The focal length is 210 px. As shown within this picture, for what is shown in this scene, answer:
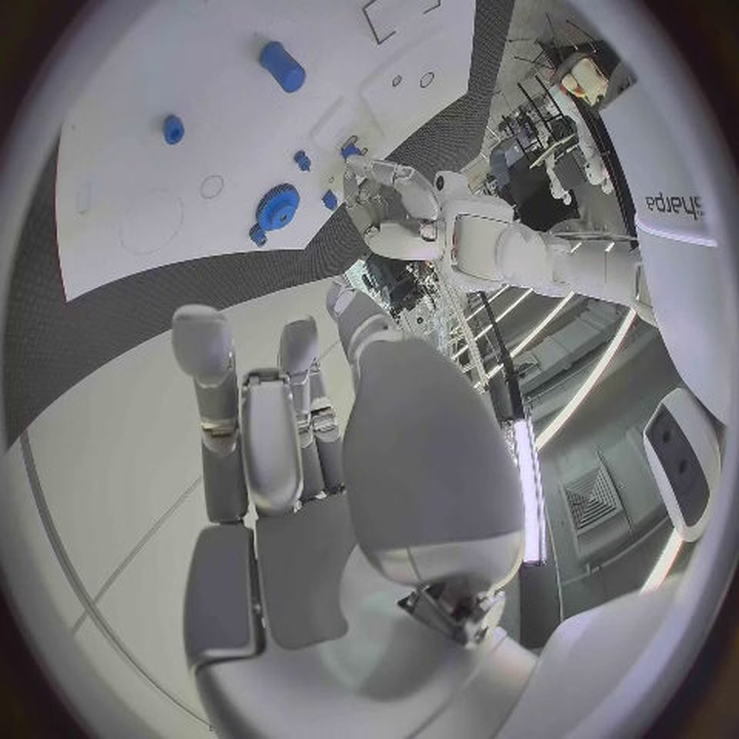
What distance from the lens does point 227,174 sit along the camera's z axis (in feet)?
0.464

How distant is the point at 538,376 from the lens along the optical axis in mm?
3004

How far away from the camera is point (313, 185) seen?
0.822ft

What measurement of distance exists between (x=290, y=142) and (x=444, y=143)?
367 mm

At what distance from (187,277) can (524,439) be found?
859mm

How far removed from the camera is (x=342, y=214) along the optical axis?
395 mm

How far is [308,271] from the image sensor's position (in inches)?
21.91

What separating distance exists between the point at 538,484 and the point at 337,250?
0.807 m

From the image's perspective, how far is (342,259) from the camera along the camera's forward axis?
26.39 inches

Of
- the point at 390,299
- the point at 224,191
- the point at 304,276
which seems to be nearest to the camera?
the point at 224,191

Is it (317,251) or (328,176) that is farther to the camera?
(317,251)

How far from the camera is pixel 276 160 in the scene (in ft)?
0.561

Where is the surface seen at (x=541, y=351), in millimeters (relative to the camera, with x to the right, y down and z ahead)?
(3307, -265, 3018)

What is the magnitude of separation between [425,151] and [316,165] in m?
0.270

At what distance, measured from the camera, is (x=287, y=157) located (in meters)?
0.177

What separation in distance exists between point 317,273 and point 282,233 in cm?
33.3

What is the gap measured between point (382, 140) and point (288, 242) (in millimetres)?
216

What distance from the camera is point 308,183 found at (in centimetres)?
24.1

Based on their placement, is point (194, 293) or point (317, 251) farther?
point (317, 251)

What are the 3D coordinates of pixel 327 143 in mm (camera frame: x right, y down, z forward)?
(-41, -210, 186)

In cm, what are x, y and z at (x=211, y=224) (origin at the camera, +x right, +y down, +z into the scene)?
(-17.0, -13.2, 17.8)

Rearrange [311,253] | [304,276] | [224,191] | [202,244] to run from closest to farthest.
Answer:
[224,191]
[202,244]
[311,253]
[304,276]

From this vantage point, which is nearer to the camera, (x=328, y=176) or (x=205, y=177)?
(x=205, y=177)
